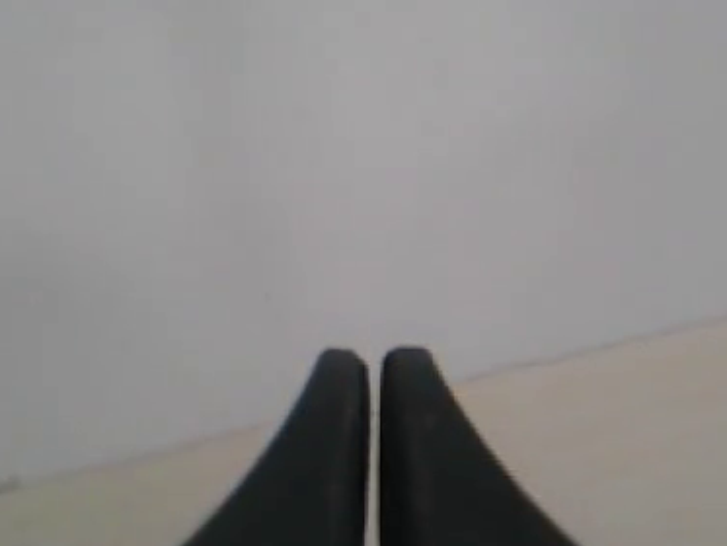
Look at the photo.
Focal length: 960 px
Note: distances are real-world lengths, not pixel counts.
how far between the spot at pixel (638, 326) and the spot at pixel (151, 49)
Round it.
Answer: 41 centimetres
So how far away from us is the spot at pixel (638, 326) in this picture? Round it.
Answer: 74 centimetres
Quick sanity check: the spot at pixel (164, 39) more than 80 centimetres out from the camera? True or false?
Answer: False
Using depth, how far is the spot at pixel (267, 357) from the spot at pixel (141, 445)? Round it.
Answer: 11 centimetres
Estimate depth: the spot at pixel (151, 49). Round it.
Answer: 63 centimetres
